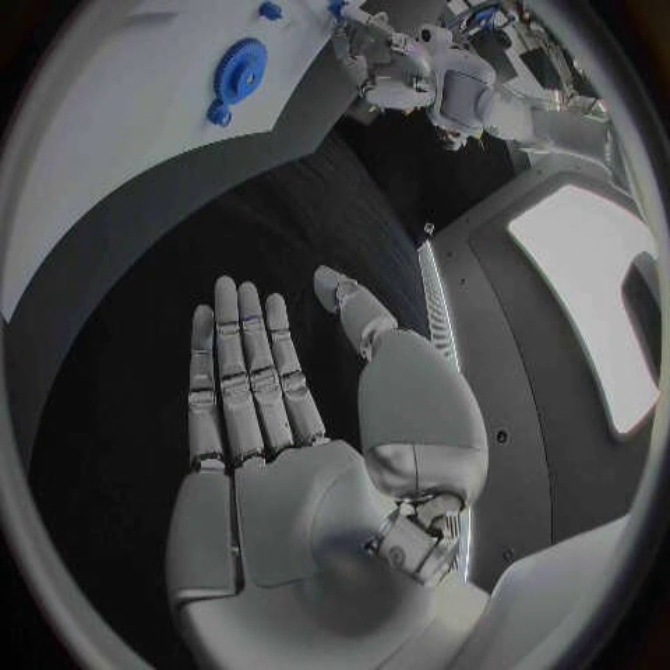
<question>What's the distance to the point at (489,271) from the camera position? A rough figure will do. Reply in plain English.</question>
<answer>About 1.5 m.</answer>
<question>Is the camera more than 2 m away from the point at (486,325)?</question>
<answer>No</answer>
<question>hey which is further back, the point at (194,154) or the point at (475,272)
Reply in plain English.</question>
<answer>That's the point at (475,272).</answer>
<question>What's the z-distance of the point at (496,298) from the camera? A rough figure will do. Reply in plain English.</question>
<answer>It's about 1.3 m away.</answer>
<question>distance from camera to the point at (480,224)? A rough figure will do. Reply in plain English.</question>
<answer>It's about 1.8 m away.</answer>
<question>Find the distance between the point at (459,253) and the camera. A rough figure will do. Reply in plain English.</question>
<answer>About 2.0 m.</answer>
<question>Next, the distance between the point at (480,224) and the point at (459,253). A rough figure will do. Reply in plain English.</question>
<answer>approx 0.4 m</answer>
